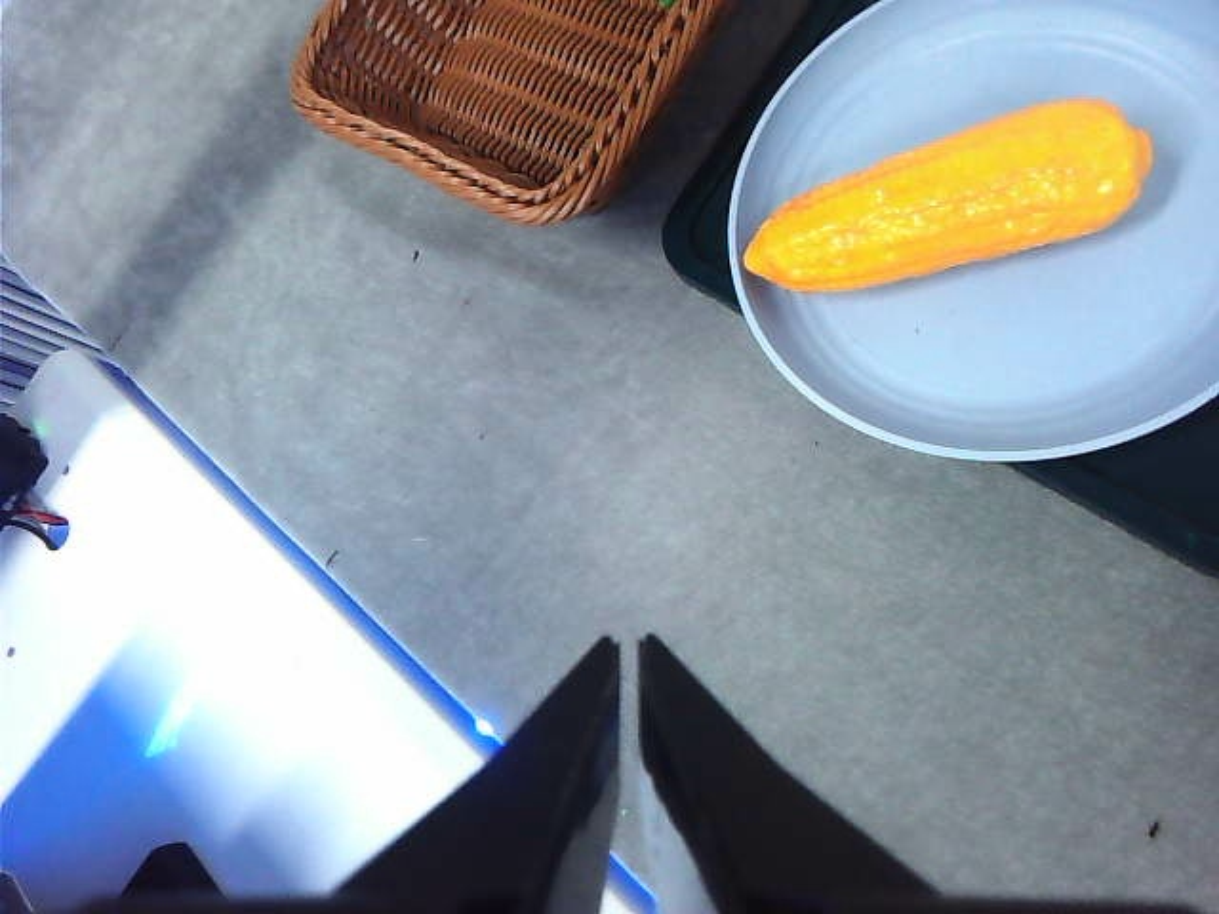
Could a parallel gripper set to 2.4 cm close around the yellow-orange corn? -> No.
How far away from the viewer does the black tray sit? Use centimeters. -> 29.1 cm.
